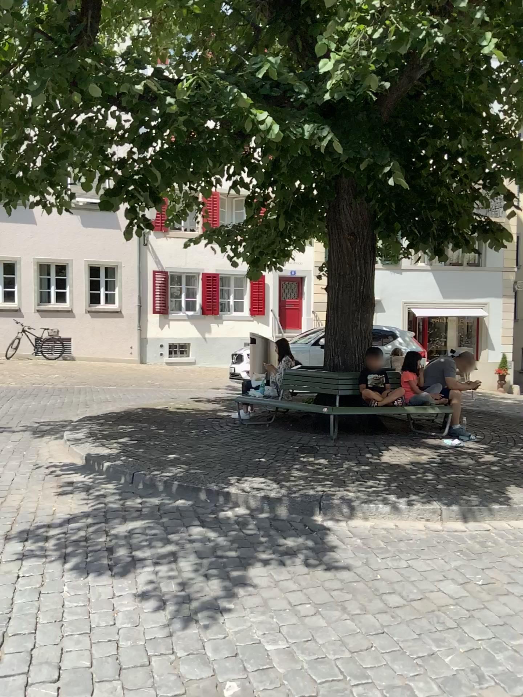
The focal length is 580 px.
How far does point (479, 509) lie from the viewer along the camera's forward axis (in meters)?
4.15

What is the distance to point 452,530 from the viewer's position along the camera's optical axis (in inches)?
150

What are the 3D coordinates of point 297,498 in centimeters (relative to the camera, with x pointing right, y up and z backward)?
(26, -117, -448)

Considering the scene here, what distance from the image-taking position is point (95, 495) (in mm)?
4520

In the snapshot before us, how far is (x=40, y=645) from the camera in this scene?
252 cm

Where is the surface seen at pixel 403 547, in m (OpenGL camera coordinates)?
(0.87, -1.24, -3.60)

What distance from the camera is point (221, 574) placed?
3211 millimetres

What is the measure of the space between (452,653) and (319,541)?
1.25 meters

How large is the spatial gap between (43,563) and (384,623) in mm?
1925

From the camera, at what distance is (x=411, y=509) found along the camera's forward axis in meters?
4.23

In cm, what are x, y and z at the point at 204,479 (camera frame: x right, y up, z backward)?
(-49, -112, -492)

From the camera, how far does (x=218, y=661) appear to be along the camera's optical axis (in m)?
2.43

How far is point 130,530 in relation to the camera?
3818mm

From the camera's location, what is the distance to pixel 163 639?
101 inches
